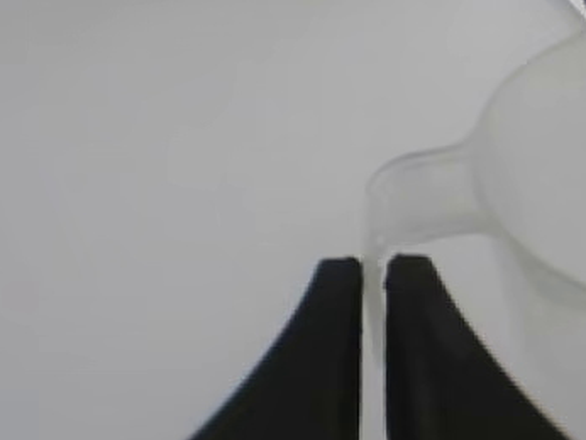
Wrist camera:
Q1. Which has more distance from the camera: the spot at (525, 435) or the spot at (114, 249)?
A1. The spot at (114, 249) is the farther one.

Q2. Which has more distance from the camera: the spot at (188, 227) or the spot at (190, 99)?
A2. The spot at (190, 99) is the farther one.

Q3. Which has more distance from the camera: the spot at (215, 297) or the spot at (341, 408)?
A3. The spot at (215, 297) is the farther one.

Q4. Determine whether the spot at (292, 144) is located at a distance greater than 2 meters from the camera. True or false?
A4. false

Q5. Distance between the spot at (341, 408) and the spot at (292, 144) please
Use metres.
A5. Around 0.697 meters.

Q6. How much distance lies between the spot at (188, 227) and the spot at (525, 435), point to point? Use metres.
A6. That's roughly 0.668 meters.

